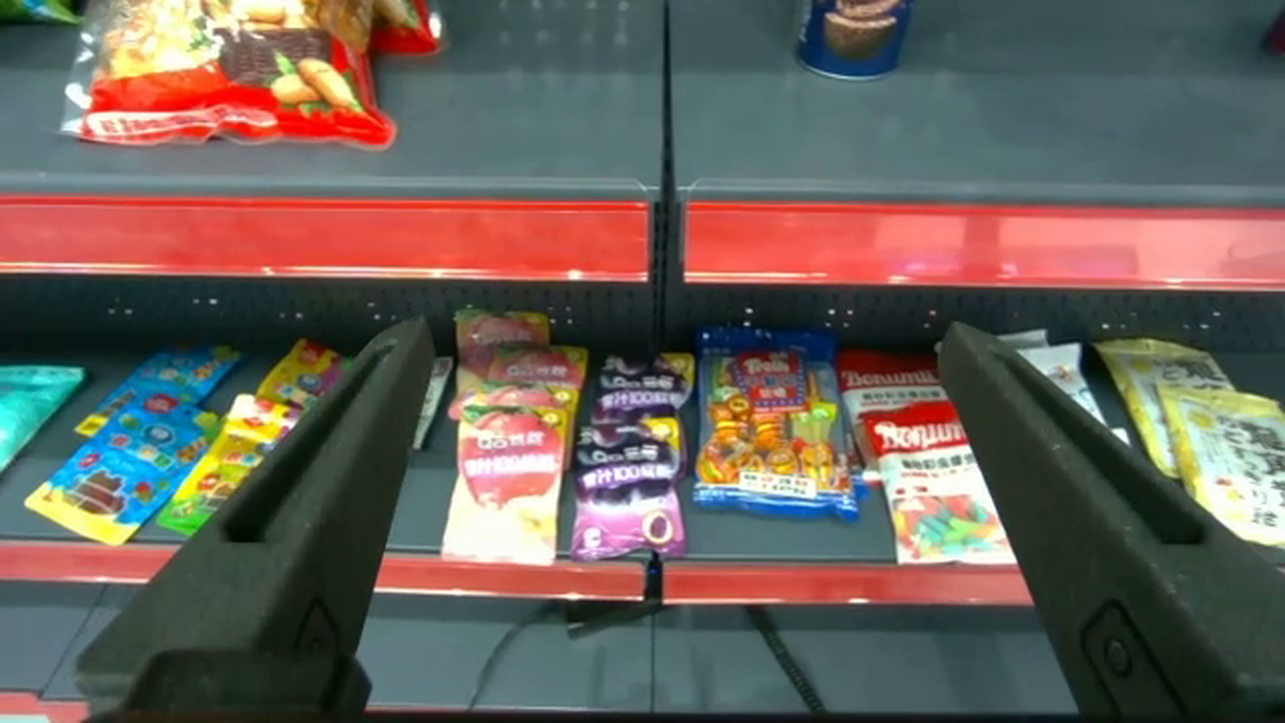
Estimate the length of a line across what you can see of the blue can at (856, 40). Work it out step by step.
Physical size ≈ 6.2 cm
Edges: (800, 40), (902, 40)
Size in the image = 902 − 800 = 102 px
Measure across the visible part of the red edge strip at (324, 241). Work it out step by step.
Physical size ≈ 4.0 cm
Edges: (324, 275), (325, 199)
Size in the image = √((325 − 324)² + (275 − 199)²) = 76 px
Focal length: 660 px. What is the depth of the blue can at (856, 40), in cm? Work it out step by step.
Distance = focal length × physical size ÷ size in the image = 660 × 6.2 ÷ 102 = 40.1 cm
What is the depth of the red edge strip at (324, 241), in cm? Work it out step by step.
Distance = focal length × physical size ÷ size in the image = 660 × 4.0 ÷ 76 = 34.7 cm
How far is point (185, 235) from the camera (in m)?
0.353
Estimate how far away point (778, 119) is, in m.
0.382
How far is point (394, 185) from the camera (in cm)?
33.6
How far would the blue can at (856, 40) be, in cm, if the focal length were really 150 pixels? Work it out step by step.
Distance = focal length × physical size ÷ size in the image = 150 × 6.2 ÷ 102 = 9.1 cm
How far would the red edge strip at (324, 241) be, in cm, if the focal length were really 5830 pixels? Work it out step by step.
Distance = focal length × physical size ÷ size in the image = 5830 × 4.0 ÷ 76 = 306.8 cm
